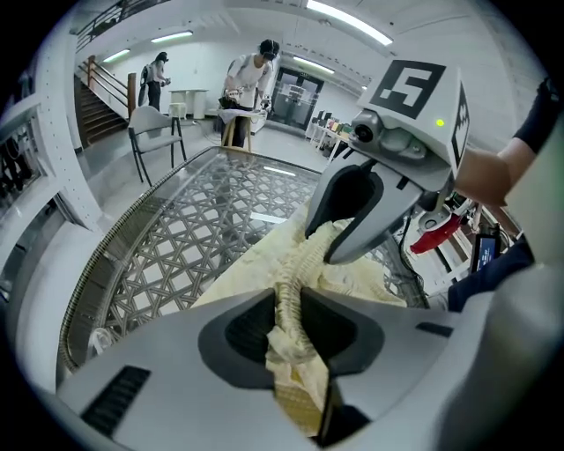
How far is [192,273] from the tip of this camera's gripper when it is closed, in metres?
0.137

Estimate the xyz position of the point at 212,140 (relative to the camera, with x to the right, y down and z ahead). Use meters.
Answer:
(-1.485, -1.751, 2.296)

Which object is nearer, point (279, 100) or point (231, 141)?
point (231, 141)

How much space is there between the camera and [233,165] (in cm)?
36.4

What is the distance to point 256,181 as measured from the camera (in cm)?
34.0

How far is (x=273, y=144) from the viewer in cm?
320.8

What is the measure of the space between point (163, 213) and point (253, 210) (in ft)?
0.560

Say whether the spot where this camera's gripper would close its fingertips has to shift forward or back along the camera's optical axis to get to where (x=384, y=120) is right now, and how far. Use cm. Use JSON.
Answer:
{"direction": "back", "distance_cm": 3.3}

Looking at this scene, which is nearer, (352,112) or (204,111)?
(204,111)

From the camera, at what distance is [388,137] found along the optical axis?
0.273ft

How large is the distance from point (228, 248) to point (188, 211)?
0.366 feet

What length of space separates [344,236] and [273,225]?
0.525 feet

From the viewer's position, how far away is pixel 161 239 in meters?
0.162

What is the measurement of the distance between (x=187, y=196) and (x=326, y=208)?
0.264m

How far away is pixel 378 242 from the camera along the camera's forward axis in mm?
101

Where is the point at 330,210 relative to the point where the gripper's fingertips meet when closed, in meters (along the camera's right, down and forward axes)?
(0.044, -0.070, 0.036)

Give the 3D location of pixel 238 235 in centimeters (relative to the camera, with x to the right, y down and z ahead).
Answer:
(-7.7, 1.8, 21.4)

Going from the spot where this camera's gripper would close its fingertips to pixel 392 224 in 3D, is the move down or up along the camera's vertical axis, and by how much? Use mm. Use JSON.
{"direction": "up", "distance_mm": 54}

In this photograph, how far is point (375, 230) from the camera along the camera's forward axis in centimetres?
9.3

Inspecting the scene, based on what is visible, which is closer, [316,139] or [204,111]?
[204,111]

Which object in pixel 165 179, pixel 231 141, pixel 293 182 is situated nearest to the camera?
pixel 165 179

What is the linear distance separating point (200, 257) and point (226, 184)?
0.194 metres

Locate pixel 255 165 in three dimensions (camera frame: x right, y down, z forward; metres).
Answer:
(-0.094, -0.191, 0.399)

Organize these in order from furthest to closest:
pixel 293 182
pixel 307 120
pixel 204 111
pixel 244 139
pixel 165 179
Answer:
pixel 307 120 > pixel 204 111 > pixel 244 139 > pixel 293 182 > pixel 165 179

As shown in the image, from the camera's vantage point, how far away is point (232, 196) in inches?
10.77

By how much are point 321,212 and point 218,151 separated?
17.25 inches

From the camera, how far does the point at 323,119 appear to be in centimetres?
368.7
